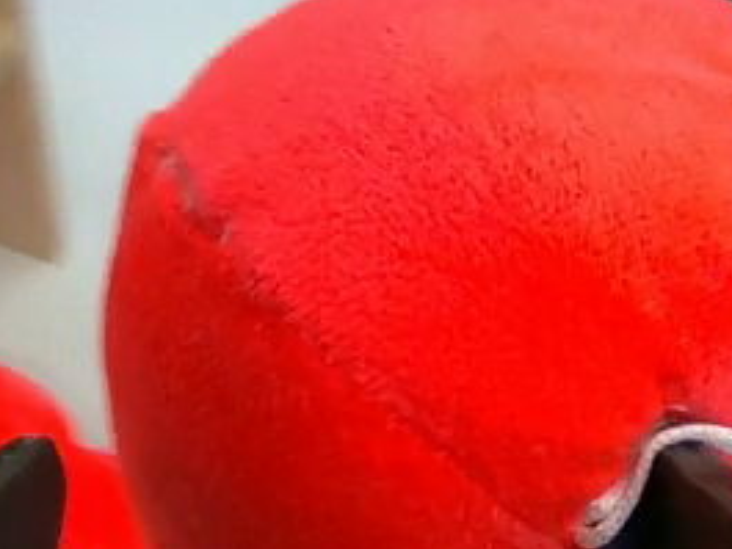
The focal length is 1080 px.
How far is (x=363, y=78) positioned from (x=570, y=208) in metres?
0.032

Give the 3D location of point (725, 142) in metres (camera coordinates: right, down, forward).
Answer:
(0.046, -0.017, 0.140)

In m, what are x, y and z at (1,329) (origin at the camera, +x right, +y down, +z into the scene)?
(-0.231, 0.035, 0.676)

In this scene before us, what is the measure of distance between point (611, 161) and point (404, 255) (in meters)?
0.028

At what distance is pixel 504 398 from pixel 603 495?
18 millimetres

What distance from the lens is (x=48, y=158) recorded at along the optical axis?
2.069ft

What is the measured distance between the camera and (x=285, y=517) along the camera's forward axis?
13.8cm

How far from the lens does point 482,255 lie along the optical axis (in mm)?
133

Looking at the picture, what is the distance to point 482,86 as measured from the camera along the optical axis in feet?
0.456

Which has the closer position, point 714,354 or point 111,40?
point 714,354

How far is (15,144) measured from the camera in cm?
61.5

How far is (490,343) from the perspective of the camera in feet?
0.432

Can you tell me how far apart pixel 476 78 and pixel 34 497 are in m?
0.078

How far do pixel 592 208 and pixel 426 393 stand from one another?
0.100ft

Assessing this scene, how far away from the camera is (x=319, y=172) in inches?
5.39

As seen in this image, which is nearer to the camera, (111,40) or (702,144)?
(702,144)

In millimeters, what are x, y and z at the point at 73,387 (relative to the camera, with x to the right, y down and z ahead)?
(-181, 70, 661)

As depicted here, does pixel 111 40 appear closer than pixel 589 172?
No

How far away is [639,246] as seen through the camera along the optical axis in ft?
0.436

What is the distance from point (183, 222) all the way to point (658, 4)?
73mm

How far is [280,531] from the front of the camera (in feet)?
0.455
